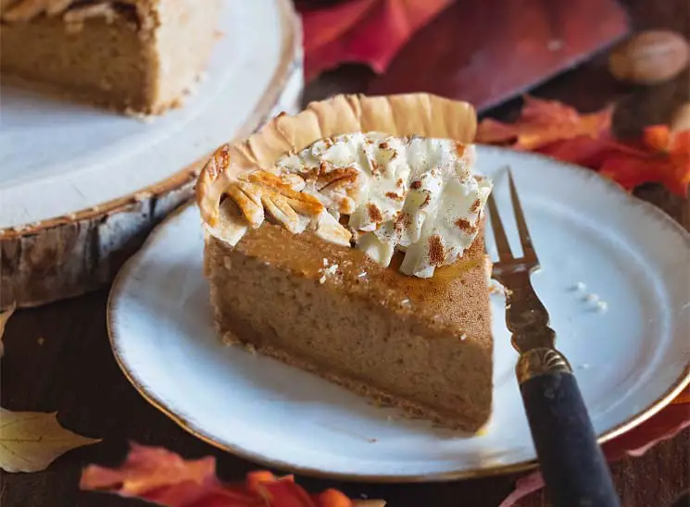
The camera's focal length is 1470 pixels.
Estimate how far from the lens the whipped cream swirl at pixel column 396, row 193 is. (in cm)
46.7 cm
Which lies at the greater depth: the flaky crust at pixel column 321, row 127 or the autumn leaf at pixel column 544, row 125?
The autumn leaf
In the actual world, the whipped cream swirl at pixel column 396, row 193 is how far from the flaky crust at pixel column 321, row 127, in cm?
5.0 cm
I need to know: is point column 106, row 46 nearer the camera than the orange leaf at pixel column 149, row 472 is?
Nope
Work out how far the autumn leaf at pixel column 544, row 125 is from the slice of pie at pixel column 358, row 250. (in cm)
16.5 cm
Tell me the distance between the camera and the slice of pie at pixel column 358, row 250. (in cm)
46.1 cm
